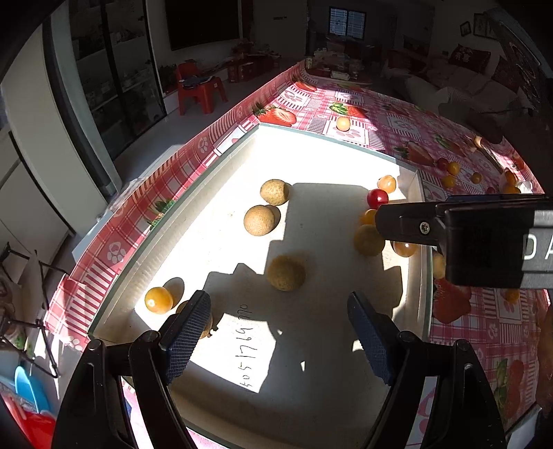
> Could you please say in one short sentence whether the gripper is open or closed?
The gripper is open.
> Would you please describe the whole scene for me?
A black gripper reaches over a pale, shallow container holding several small round brown and orange items. The container sits on a table covered with a red and white patterned cloth, with more small round items scattered to its right. The room behind is dim, with a red stool standing on the floor.
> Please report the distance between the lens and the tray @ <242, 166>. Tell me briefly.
I'd say 23.7 cm.
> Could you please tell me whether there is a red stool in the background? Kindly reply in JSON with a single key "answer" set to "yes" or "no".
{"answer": "yes"}
